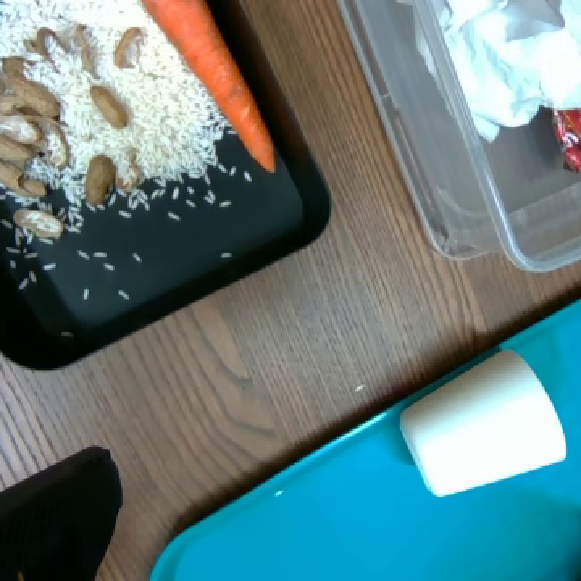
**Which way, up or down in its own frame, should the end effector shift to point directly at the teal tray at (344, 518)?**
down

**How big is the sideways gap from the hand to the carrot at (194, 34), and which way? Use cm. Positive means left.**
9.1

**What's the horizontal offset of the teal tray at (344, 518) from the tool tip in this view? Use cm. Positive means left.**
1.7

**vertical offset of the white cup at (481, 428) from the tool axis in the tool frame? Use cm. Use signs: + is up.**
-14.3

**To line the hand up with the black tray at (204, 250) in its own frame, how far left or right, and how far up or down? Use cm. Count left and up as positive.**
(10.0, -4.5)

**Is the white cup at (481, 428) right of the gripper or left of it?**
right

